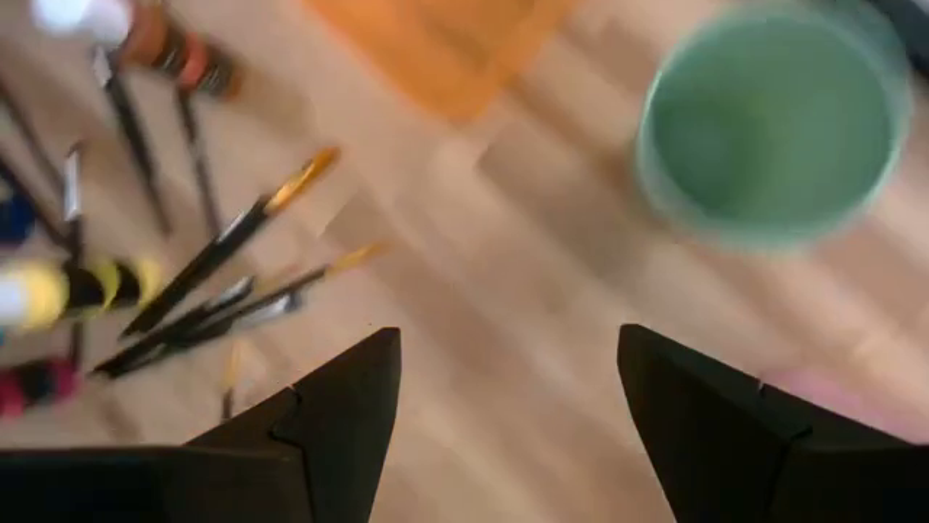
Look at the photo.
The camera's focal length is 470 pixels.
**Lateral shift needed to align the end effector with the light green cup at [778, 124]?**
Right: 126 millimetres

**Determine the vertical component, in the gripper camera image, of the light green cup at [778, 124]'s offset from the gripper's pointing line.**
Up: 40 millimetres

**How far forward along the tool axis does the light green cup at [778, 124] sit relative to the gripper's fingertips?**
123 millimetres

